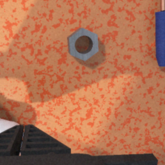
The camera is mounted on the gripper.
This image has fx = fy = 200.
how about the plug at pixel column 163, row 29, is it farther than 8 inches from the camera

No.

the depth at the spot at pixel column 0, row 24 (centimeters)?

Approximately 12.9 centimeters.

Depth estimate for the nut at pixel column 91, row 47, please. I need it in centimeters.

Approximately 13.9 centimeters.

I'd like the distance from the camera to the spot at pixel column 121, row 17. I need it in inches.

Approximately 5.7 inches.

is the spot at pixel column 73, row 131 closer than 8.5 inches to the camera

Yes.

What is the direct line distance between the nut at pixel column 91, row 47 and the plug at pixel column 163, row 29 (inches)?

Approximately 1.9 inches.

